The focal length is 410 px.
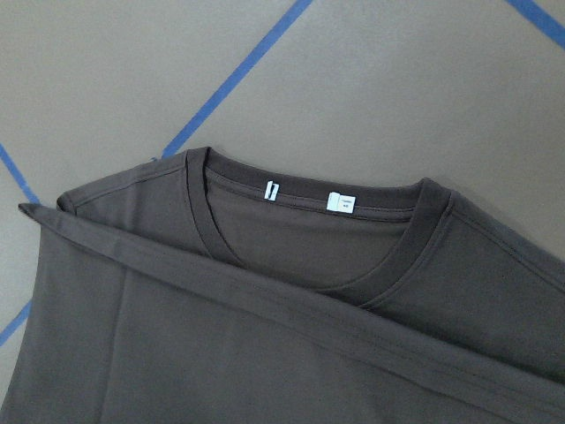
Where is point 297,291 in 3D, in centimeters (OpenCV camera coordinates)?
(1.0, 5.9, 29.9)

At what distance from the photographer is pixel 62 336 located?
0.379m

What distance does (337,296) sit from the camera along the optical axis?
0.296m

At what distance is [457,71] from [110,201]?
297 millimetres

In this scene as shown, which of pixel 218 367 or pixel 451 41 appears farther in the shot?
pixel 218 367

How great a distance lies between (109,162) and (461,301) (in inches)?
12.10

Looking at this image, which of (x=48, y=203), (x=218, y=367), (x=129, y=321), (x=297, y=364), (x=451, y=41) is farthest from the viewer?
(x=48, y=203)

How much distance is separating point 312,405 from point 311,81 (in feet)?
0.777

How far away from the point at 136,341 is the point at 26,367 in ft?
0.441

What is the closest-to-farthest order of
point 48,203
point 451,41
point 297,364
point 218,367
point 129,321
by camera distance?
1. point 451,41
2. point 297,364
3. point 218,367
4. point 129,321
5. point 48,203

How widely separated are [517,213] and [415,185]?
65 millimetres

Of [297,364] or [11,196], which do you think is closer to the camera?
[297,364]

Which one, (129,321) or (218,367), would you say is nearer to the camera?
(218,367)

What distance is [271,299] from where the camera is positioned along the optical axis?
30.6 centimetres

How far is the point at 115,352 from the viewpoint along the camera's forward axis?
35.6cm

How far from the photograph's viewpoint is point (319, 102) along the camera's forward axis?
0.303 metres

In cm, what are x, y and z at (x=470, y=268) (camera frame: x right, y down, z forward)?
(12.2, 3.8, 26.8)

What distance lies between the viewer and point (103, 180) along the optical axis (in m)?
0.367

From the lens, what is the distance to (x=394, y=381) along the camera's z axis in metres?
0.276

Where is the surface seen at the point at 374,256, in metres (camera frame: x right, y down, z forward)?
(0.064, 0.032, 0.287)

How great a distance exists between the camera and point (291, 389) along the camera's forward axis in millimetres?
300

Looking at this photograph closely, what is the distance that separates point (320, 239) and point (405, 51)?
144 mm

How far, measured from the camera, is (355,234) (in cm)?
29.1
